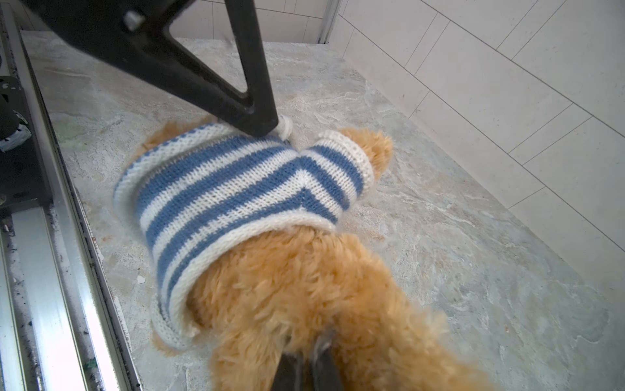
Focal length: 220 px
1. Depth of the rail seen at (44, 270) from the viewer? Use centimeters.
20.1 cm
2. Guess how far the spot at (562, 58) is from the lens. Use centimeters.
41.7 cm
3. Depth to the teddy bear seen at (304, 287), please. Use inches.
3.6 in
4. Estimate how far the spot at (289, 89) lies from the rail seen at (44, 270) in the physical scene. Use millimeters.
481 mm
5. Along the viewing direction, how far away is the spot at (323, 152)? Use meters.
0.116 m
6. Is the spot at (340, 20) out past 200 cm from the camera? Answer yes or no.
no
